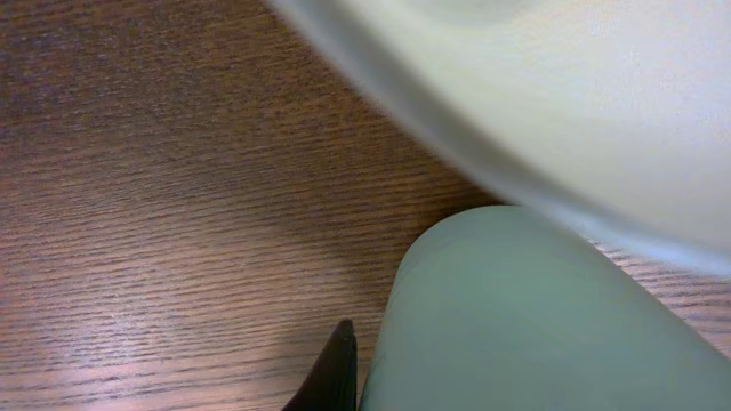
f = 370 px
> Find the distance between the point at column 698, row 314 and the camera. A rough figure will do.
13 cm
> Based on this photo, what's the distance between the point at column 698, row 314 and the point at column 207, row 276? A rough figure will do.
17 cm
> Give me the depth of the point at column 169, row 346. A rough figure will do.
13 cm
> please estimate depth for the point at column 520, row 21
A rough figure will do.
9 cm
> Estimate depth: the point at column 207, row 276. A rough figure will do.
12 cm
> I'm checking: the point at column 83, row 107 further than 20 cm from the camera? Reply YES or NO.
NO
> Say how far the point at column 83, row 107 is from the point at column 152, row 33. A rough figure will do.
3 cm
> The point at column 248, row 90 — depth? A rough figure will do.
9 cm
